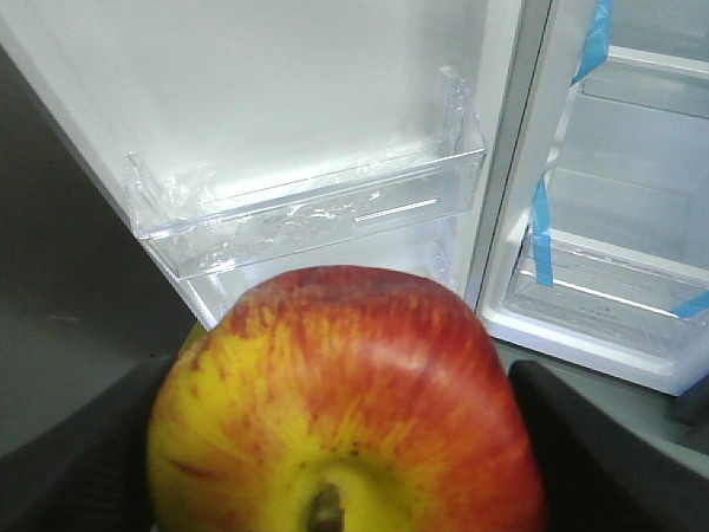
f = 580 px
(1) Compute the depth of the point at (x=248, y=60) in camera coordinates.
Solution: approx. 0.420 m
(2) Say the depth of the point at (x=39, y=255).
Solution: approx. 1.388 m
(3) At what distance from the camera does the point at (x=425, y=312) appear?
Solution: approx. 0.097 m
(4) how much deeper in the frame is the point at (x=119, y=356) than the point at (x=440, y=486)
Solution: approx. 1.152 m
